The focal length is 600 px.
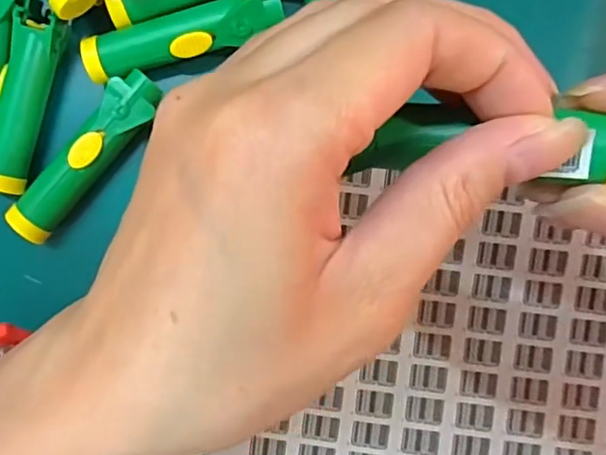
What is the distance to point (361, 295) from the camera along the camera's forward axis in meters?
0.130

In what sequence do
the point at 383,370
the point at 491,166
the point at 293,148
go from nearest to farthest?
the point at 293,148 → the point at 491,166 → the point at 383,370

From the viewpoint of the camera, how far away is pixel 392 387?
257mm

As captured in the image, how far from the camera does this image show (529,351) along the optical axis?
0.861 ft

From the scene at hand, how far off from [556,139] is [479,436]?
0.523 feet

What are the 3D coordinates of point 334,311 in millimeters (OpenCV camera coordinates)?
(6, 17, 128)

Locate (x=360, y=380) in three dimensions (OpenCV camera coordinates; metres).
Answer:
(0.021, 0.061, 0.255)

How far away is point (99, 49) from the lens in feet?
0.746

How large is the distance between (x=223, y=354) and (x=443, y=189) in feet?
0.197

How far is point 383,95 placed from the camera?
120 mm

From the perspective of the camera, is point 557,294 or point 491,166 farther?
point 557,294

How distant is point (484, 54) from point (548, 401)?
7.00 inches

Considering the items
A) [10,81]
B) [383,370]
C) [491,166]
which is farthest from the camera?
[383,370]

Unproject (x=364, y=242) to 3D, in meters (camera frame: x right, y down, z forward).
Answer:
(0.013, 0.003, 0.136)

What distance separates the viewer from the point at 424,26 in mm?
122

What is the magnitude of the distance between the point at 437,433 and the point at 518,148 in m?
0.156

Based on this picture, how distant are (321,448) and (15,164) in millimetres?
172

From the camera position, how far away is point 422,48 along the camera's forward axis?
0.123 meters

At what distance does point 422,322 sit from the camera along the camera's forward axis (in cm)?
25.6

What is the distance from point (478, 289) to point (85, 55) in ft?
0.601

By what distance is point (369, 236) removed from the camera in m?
0.137

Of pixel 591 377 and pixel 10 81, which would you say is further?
pixel 591 377

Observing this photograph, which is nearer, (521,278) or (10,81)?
(10,81)
